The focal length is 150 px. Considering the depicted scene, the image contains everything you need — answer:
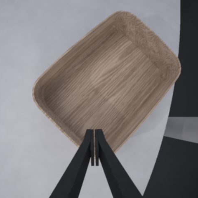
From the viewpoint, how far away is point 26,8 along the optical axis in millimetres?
339

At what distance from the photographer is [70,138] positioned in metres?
0.238

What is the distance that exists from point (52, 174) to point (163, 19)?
504 mm

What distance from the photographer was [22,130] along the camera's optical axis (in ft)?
1.017

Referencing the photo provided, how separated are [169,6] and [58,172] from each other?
1.857 ft

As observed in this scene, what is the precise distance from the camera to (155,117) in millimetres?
351

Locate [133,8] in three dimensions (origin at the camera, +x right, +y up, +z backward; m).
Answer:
(0.100, 0.255, -0.377)

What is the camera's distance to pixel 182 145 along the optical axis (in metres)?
1.330

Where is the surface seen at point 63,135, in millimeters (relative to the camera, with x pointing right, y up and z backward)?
(-77, -80, -321)

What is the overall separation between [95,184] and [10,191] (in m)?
0.215

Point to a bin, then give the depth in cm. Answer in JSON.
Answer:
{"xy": [107, 81], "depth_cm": 34.2}

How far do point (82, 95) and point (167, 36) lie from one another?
0.287 meters

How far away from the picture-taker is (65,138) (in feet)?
1.052

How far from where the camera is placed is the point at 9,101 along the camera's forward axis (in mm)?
312

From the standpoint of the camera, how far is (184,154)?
132.4 centimetres
